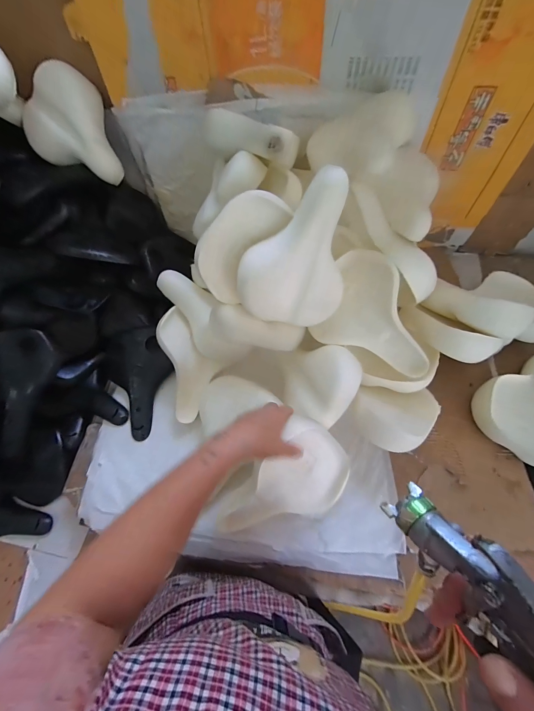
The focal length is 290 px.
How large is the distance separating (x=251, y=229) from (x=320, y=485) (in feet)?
1.47

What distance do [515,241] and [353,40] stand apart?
1.969 feet

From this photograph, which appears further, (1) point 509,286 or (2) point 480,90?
(1) point 509,286

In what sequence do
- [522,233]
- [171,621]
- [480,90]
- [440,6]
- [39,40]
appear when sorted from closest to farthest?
[171,621] → [440,6] → [480,90] → [39,40] → [522,233]

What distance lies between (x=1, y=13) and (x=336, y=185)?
72.9 cm

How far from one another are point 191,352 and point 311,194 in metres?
0.37

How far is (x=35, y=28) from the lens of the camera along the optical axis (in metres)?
0.58

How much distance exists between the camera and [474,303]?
0.50m

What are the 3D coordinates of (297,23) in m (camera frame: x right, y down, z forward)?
(0.055, -0.586, 0.518)

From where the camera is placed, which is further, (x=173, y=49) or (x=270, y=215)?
(x=173, y=49)

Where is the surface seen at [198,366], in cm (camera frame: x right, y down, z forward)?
(-14.6, 2.3, 62.2)

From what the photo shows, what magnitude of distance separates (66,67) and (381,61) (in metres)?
0.62

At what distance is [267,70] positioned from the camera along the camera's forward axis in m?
0.58

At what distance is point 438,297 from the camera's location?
536 mm

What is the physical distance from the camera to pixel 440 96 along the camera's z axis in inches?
21.75

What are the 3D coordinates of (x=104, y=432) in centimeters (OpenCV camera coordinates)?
(-35.4, 16.7, 63.9)

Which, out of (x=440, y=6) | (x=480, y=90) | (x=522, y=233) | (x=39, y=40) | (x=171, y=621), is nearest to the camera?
(x=171, y=621)

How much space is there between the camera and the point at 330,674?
0.869ft

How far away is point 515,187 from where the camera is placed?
0.68 metres

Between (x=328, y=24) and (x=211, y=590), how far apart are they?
0.93m

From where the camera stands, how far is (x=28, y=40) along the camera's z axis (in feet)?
1.91

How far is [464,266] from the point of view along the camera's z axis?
79.6 cm
